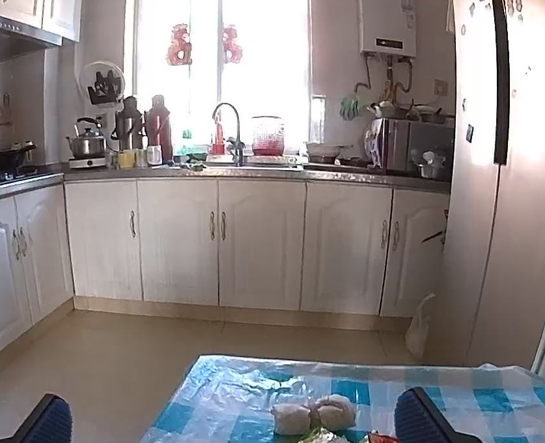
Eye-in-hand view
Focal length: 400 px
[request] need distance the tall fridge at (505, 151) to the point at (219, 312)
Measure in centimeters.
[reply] The distance is about 151.3 cm.
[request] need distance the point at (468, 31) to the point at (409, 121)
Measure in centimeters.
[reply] The distance is about 70.0 cm.
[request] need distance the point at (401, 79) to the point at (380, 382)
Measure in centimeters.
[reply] The distance is about 201.9 cm.
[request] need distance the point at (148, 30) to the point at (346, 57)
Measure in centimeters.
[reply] The distance is about 125.0 cm.
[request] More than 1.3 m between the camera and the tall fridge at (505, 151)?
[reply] No
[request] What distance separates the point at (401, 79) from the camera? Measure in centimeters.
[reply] 214.3 cm, roughly.
